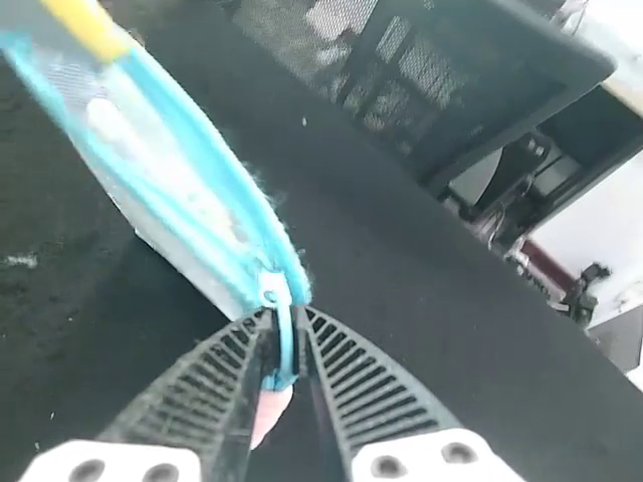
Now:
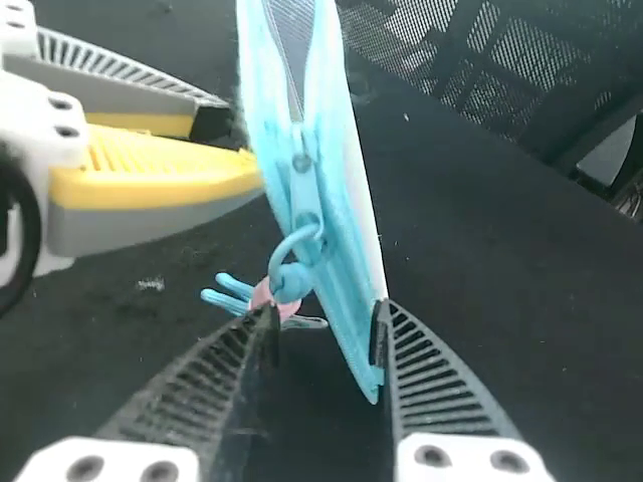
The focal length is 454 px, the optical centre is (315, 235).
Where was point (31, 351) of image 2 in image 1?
out of view
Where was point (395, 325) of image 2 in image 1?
on the gripper
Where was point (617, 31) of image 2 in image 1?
[505, 64]
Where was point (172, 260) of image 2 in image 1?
[49, 235]
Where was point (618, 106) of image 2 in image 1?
[497, 132]
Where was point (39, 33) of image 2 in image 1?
out of view
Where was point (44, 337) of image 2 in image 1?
out of view
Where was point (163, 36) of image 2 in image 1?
out of view
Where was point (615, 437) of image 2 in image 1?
hidden
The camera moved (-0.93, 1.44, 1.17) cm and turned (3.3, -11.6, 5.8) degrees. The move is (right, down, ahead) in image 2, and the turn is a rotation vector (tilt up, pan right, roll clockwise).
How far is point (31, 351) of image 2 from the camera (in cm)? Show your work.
Same point in image 1: out of view, so can't triangulate
Depth ≈ 25.1 cm
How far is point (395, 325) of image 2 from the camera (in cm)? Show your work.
Same point in image 1: it moves with the camera, so can't triangulate
Depth ≈ 11.9 cm
